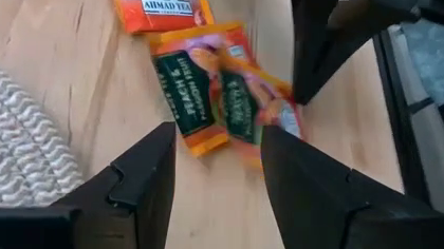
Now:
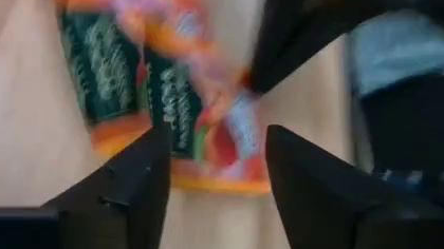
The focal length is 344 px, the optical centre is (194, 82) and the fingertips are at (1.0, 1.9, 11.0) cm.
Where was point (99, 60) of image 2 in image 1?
[182, 87]
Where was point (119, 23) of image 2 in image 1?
[191, 58]
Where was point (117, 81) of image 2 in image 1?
[197, 103]
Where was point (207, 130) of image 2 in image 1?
[264, 125]
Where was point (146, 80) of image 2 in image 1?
[218, 98]
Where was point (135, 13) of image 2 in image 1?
[198, 50]
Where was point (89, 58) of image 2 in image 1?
[175, 86]
